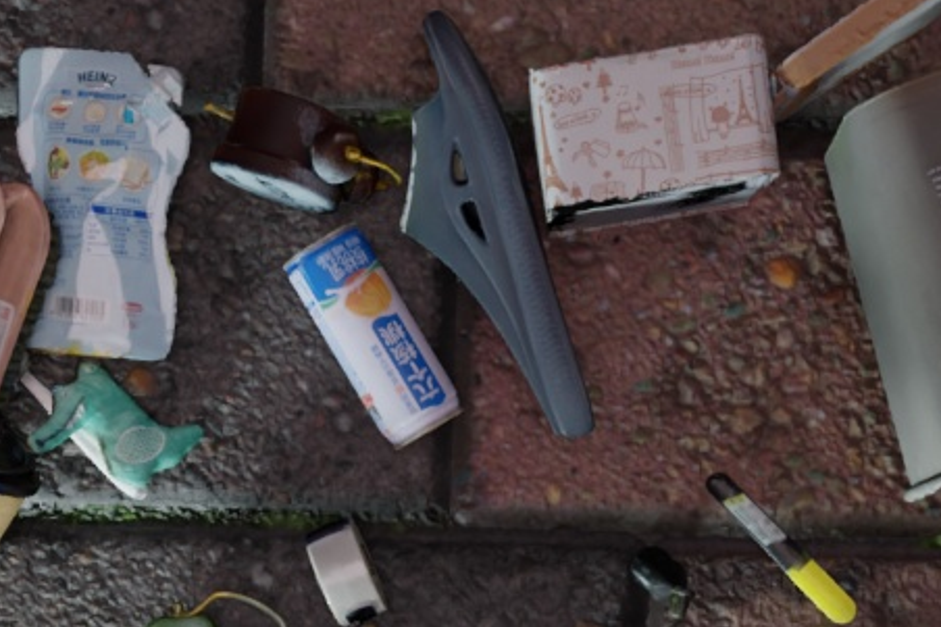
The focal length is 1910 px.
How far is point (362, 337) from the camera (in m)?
1.153
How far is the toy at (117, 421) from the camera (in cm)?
120.4
